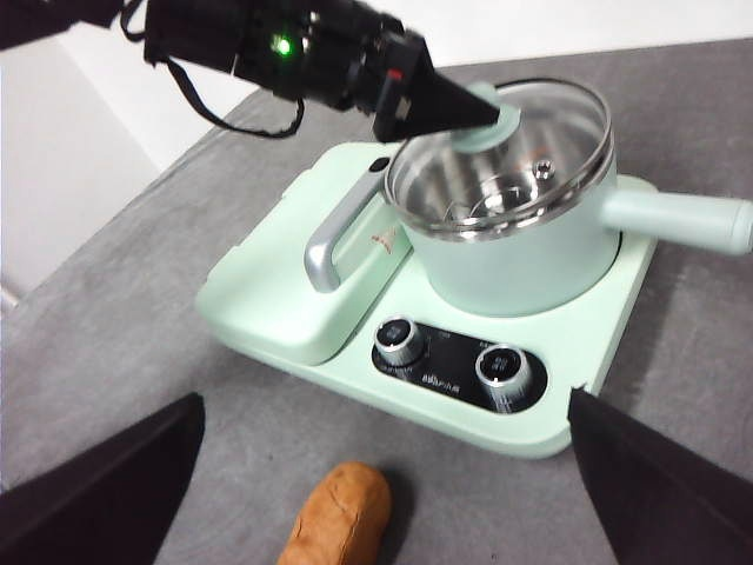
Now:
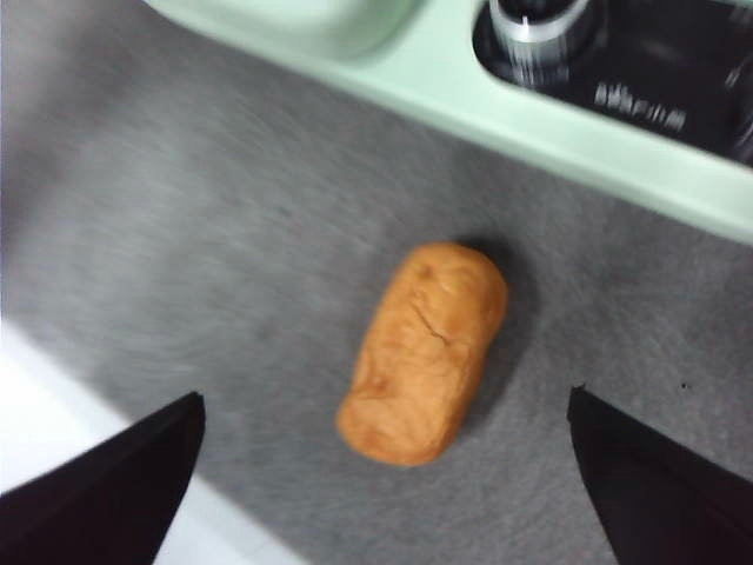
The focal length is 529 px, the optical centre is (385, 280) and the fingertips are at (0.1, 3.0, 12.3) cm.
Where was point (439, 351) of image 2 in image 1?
[339, 515]
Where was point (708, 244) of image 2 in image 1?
[504, 468]
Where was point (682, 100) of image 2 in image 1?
[458, 380]
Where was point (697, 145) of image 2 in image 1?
[465, 400]
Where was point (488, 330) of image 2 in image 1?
[371, 508]
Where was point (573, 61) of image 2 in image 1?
[413, 364]
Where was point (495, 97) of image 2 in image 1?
[383, 381]
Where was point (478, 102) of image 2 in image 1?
[373, 383]
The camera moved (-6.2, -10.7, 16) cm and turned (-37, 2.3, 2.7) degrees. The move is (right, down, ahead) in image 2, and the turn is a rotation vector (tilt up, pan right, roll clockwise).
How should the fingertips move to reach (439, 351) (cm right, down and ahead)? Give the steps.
Same point in image 1: (339, 515)
Lens distortion: small
With the camera's turn undone = (339, 515) rotated by (37, -2.3, -2.7) degrees = (323, 160)
Disparity in y = 160 - 351 = -191 px
Pixels from centre = 160 - 280 = -120 px
Depth = (focal length * move down - pixels from centre * move ahead) / disparity = (529 * (-10.7) - (-120) * 16) / (-191) = (-5660.3 - (-1920)) / (-191) = -3740.3 / (-191) = 19.6 cm
Right of the camera = (x - centre x) * depth / focal length = (439 - 385) * 19.6 / 529 = 2.0 cm
Down from the camera = (y - centre y) * depth / focal length = (351 - 280) * 19.6 / 529 = 2.6 cm
From the fingertips = (right, down, depth) - fingertips = (2.0, 2.6, 19.6) - (0.1, 3.0, 12.3) = (1.9, -0.4, 7.3) cm
Would the fingertips close on that exact spot? no
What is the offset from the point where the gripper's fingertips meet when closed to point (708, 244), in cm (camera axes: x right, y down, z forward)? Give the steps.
Same point in image 1: (504, 468)
Lens distortion: small
With the camera's turn undone = (504, 468) rotated by (37, -2.3, -2.7) degrees = (480, 109)
Disparity in x = 480 - 708 = -228 px
Pixels from centre = 480 - 385 = 95 px
Depth = (focal length * move right - pixels from centre * move ahead) / disparity = (529 * (-6.2) - 95 * 16) / (-228) = (-3279.8 - 1520) / (-228) = -4799.8 / (-228) = 21.1 cm
Right of the camera = (x - centre x) * depth / focal length = (708 - 385) * 21.1 / 529 = 12.9 cm
Down from the camera = (y - centre y) * depth / focal length = (244 - 280) * 21.1 / 529 = -1.4 cm
From the fingertips = (right, down, depth) - fingertips = (12.9, -1.4, 21.1) - (0.1, 3.0, 12.3) = (12.8, -4.4, 8.8) cm
Would the fingertips close on that exact spot? no
